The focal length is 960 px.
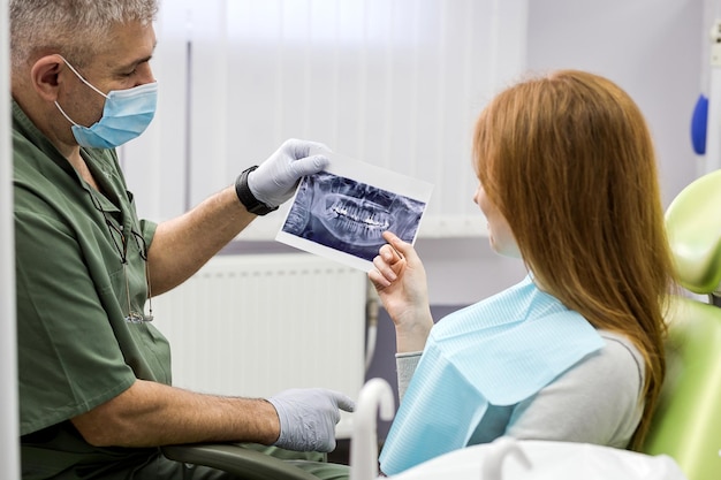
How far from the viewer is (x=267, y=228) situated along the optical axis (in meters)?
2.66

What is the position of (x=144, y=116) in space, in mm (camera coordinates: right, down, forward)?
(-379, -216, 1677)

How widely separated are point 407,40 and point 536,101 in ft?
5.07

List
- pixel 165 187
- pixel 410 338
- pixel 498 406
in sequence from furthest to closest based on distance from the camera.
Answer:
1. pixel 165 187
2. pixel 410 338
3. pixel 498 406

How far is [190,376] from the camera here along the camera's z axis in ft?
8.61

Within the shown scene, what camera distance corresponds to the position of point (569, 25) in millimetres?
2906

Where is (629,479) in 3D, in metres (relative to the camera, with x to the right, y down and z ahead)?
(0.25, 0.22, 0.90)

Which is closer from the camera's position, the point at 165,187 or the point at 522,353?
the point at 522,353

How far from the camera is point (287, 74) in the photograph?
2619mm

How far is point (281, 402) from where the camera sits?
5.23 ft

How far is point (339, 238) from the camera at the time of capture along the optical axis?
5.32 feet

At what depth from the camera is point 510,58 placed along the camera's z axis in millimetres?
2773

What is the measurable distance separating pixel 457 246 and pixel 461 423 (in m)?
1.72

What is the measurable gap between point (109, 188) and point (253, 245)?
3.58 feet

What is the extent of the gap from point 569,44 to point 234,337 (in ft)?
4.39

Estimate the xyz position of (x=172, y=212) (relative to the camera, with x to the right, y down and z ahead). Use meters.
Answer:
(-0.51, -0.07, 2.59)

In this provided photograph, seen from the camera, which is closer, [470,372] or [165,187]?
[470,372]

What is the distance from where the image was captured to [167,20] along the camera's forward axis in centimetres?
250

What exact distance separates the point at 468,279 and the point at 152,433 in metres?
1.66

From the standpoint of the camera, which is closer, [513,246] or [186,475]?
[513,246]

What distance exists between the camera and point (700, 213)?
1376 mm

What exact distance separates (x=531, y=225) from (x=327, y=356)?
161 cm

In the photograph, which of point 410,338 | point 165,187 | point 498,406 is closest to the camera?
point 498,406
